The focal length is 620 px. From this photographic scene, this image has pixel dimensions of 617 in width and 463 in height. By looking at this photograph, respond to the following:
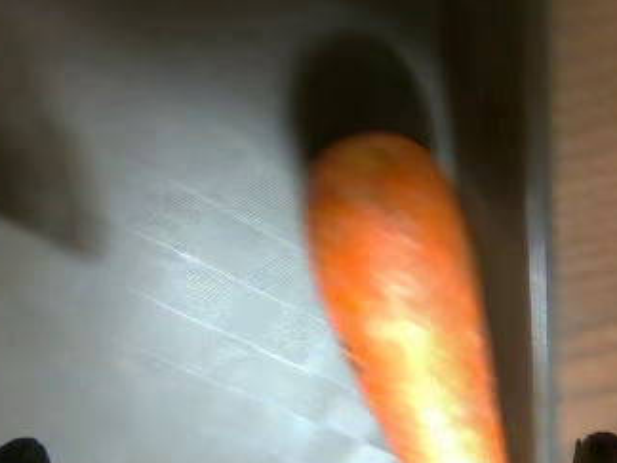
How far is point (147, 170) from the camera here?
0.118m

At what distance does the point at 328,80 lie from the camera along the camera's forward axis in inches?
4.55

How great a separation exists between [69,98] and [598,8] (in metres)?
0.101

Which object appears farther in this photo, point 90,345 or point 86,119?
point 90,345

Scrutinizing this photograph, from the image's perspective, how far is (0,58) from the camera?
0.106 metres

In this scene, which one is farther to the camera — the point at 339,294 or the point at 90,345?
the point at 90,345

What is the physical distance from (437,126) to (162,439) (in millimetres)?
95

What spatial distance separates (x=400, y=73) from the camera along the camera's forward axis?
0.117 metres

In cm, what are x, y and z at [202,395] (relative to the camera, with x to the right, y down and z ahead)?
(-2.4, 3.8, 14.2)

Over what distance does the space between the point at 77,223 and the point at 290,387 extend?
6.1 cm

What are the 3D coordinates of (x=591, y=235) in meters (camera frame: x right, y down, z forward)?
(0.065, 0.001, 0.140)

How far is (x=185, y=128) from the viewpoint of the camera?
116 mm

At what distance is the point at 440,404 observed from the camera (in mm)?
118

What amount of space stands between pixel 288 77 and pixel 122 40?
0.030 metres

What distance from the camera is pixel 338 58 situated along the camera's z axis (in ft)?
0.374

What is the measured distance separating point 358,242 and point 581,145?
0.203ft

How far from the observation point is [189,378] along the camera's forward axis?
0.139m

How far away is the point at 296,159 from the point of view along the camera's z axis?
12.1 cm

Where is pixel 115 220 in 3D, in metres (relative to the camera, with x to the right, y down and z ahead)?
(-0.038, -0.002, 0.122)

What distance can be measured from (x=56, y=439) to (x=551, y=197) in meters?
0.124
